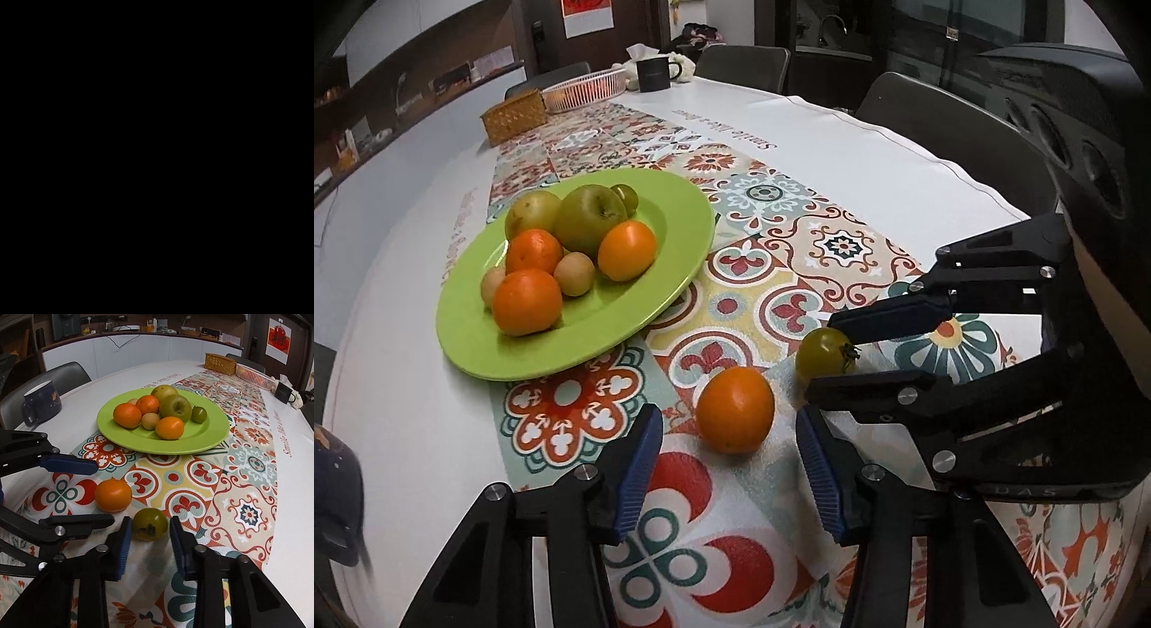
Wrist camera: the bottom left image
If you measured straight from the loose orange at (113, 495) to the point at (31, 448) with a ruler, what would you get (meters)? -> Straight line: 0.091 meters.
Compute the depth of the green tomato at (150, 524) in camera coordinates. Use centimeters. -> Estimated at 11.0 centimeters.
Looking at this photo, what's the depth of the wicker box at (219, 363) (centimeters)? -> It's 58.0 centimeters away.
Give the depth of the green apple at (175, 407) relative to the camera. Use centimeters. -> Close to 19.5 centimeters.
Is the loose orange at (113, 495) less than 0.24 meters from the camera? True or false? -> true
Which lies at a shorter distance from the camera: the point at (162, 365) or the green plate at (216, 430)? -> The green plate at (216, 430) is nearer the lens.
